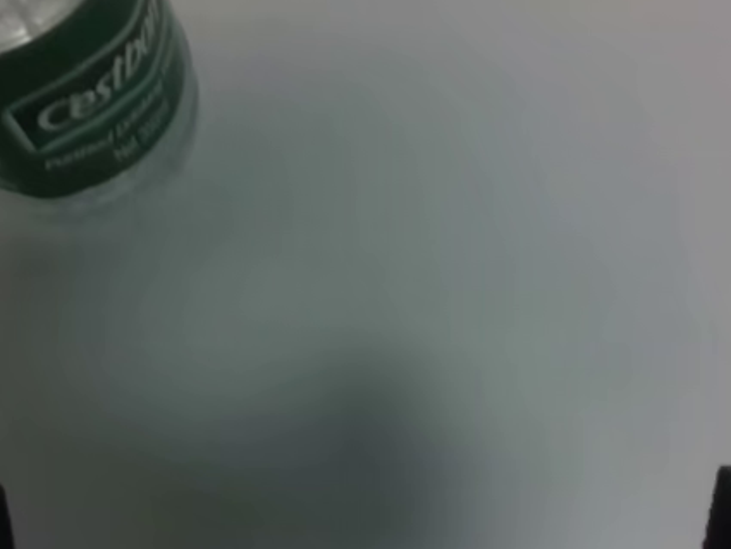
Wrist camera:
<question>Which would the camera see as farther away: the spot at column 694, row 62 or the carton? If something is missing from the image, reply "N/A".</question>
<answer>N/A</answer>
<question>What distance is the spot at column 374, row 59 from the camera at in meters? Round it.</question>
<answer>That's 0.26 meters.</answer>
